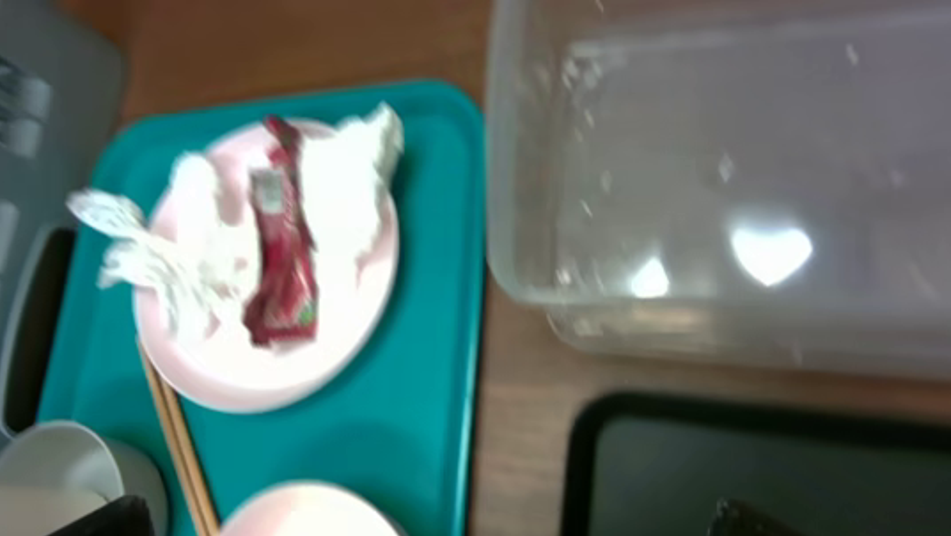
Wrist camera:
Q1. Does hugging the right side of the frame give less or more clearance from the plate near (238, 378) than hugging the left side?
A1. more

Q2. If the robot turns its camera a little to the right, does the plate near (238, 378) move toward the middle of the view?
A2. no

